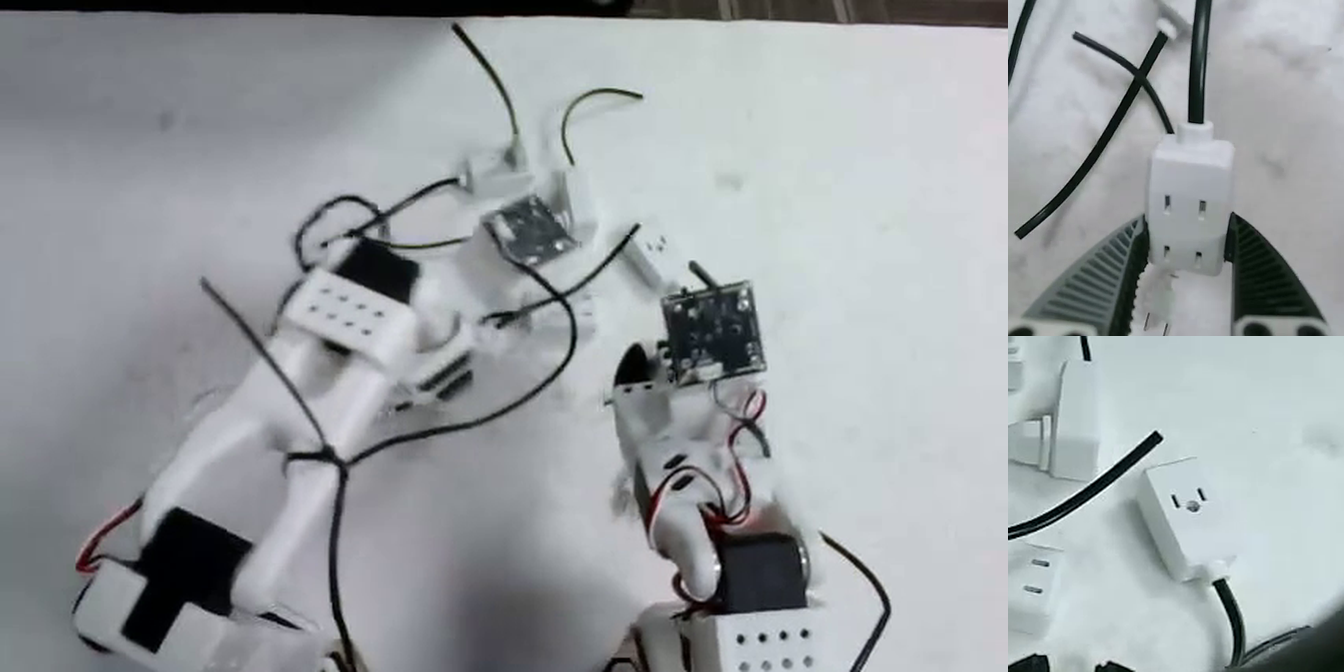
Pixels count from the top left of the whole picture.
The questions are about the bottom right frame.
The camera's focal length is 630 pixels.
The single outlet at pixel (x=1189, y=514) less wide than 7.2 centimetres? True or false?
true
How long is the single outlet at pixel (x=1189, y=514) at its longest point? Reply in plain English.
Best guess, 5.5 centimetres.
